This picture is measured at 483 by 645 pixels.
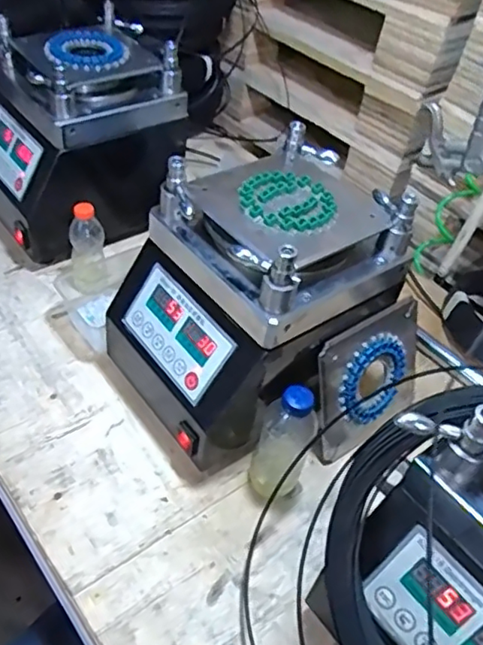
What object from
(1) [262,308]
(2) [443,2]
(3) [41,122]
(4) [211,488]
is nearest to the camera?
(1) [262,308]

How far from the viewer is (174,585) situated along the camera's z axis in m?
0.601

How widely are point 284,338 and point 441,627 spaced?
0.284 metres

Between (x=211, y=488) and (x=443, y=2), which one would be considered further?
(x=443, y=2)

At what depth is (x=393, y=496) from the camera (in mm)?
502

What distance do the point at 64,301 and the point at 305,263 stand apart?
0.450 metres

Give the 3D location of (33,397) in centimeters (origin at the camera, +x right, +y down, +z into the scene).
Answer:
(-27.5, 9.9, 75.0)

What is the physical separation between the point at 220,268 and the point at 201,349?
0.091 meters

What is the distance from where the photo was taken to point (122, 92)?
2.918ft

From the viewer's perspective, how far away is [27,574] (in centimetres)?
129.2

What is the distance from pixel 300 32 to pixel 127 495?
1.067 metres

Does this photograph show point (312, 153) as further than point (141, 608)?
Yes

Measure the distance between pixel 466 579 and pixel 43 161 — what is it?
2.411 ft

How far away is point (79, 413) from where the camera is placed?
74.2 cm

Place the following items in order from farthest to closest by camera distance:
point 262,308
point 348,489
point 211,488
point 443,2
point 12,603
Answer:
point 12,603 > point 443,2 > point 211,488 > point 262,308 > point 348,489

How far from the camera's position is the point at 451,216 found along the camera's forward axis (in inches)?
43.41

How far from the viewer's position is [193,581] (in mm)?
606

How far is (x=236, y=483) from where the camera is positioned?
697 millimetres

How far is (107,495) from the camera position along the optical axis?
2.174ft

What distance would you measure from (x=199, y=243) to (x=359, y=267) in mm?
177

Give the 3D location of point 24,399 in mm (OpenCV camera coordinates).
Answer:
(-284, 101, 743)

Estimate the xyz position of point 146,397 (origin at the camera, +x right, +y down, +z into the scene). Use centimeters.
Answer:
(-13.4, 10.6, 81.2)
